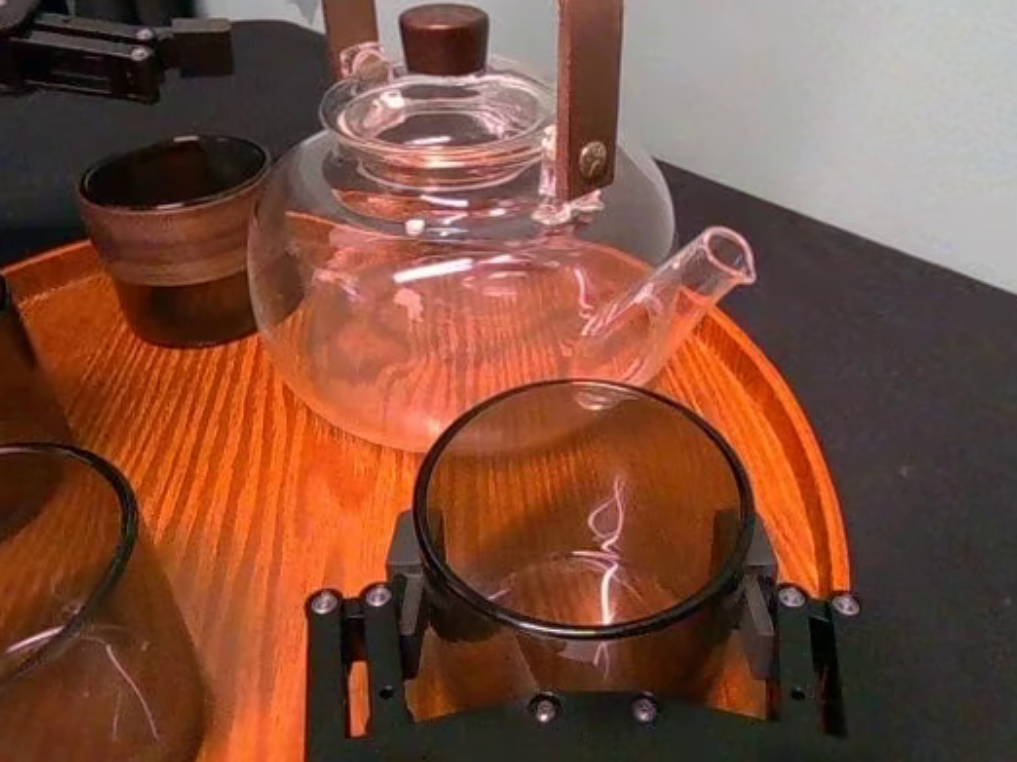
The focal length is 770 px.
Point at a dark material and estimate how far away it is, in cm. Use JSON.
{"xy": [441, 36], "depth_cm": 21.9}
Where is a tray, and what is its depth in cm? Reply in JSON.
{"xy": [271, 507], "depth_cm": 22.6}
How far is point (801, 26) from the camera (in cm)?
36.5
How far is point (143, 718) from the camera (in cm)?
14.9
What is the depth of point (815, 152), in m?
0.384
